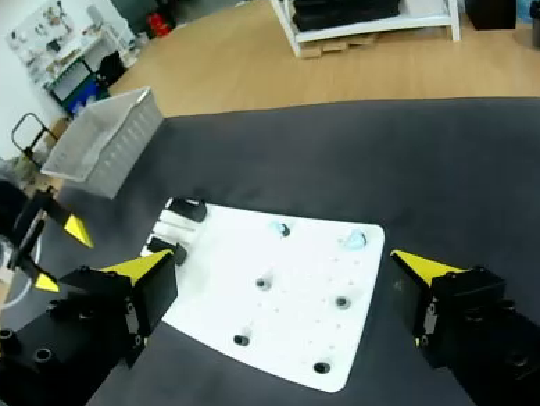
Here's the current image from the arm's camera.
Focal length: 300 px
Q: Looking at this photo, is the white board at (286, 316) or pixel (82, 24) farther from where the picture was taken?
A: pixel (82, 24)
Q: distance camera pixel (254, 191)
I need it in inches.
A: 14.4
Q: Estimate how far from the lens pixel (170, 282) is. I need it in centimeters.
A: 11.0
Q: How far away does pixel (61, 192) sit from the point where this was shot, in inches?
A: 25.6
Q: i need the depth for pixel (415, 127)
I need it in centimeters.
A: 31.0
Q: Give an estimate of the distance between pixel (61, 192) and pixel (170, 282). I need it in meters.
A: 0.752
